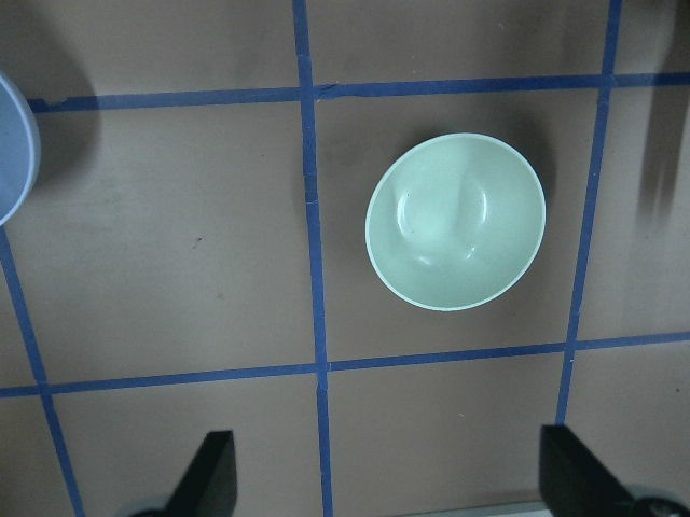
Answer this for the image: the point at (283, 444) closer to the camera than the point at (498, 243)? no
I want to know how far the point at (447, 385) is from the point at (612, 427). Give it in m. Answer in a sentence. It comes to 0.191 meters.
Find the distance between the point at (651, 68) and the camera. Give it in m. Tell me briefly. 0.394 meters, roughly.
